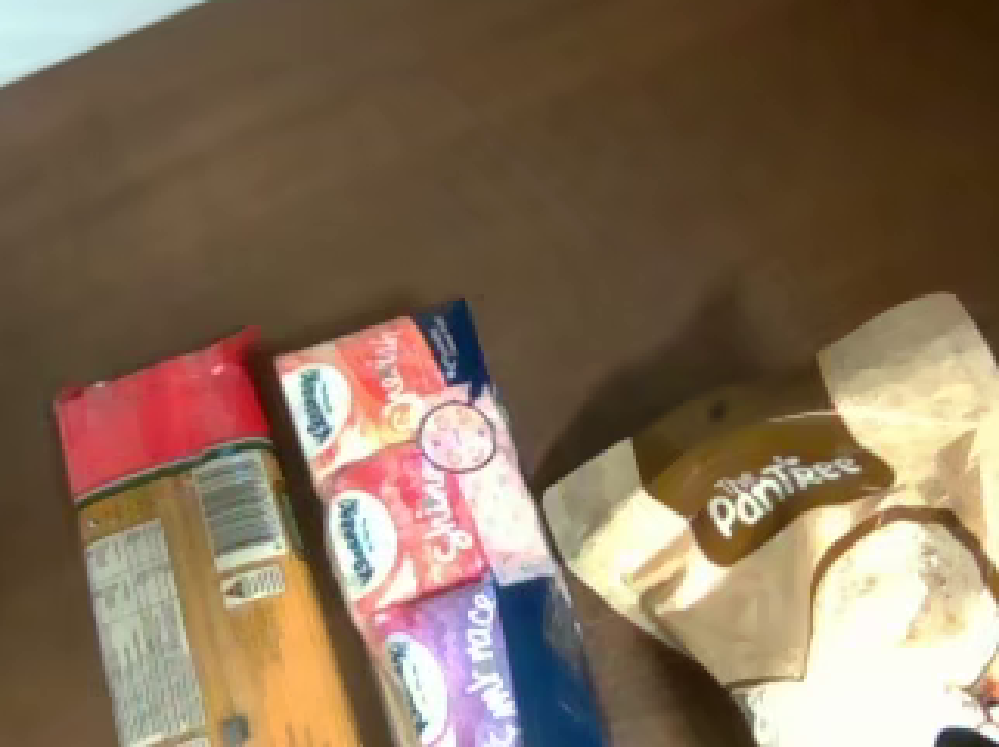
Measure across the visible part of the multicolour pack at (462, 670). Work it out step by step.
Physical span ≈ 6.1 cm
Edges: (388, 695), (574, 633)
Span in the image = √((574 - 388)² + (695 - 633)²) = 196 px
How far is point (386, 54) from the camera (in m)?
0.50
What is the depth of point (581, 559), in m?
0.36
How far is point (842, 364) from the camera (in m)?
0.32
